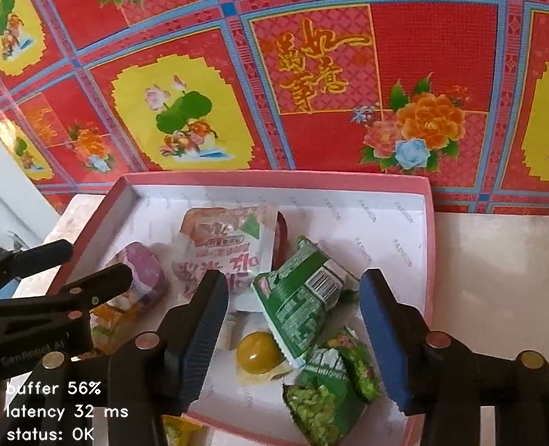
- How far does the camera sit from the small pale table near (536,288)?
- 15.7 centimeters
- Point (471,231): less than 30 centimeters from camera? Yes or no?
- Yes
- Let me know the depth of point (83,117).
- 25.6 centimeters
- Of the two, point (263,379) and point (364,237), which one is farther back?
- Point (364,237)
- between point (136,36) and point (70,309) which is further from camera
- Point (136,36)
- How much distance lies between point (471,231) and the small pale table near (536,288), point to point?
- 6.3 centimeters
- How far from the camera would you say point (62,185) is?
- 37.7 centimeters
